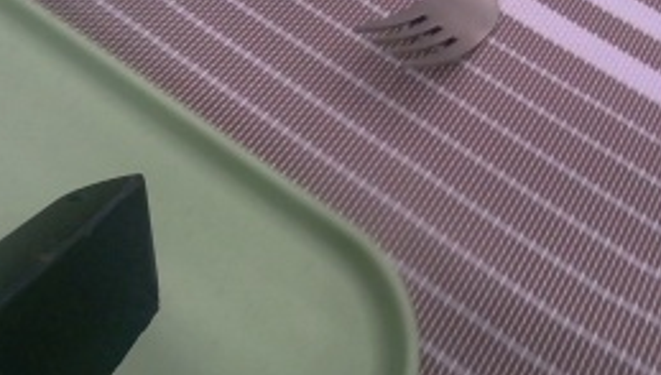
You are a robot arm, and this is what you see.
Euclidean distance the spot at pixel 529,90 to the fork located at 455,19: 31 millimetres
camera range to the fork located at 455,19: 165 millimetres
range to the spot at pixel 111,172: 145 millimetres
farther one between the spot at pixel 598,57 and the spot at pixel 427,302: the spot at pixel 598,57
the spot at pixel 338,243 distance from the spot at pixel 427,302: 27 millimetres
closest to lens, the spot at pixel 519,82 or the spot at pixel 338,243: the spot at pixel 338,243
